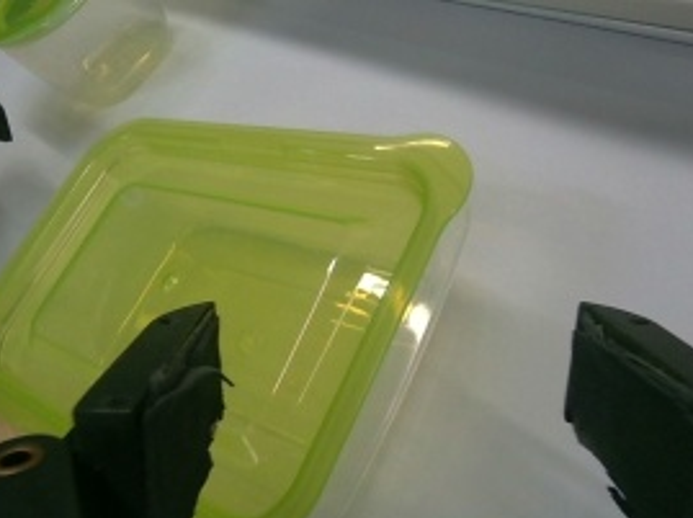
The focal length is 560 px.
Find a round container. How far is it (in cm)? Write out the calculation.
Position in the image: (88, 45)
Endpoints: (6, 54), (163, 54)
Size in pixels = 163 - 6 = 157 px
Physical size ≈ 8.1 cm
Distance = focal length * physical size / size in pixels = 560 * 8.1 / 157 = 28.9 cm
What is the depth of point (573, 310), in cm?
16.1
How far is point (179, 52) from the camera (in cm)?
32.1
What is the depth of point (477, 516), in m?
0.145
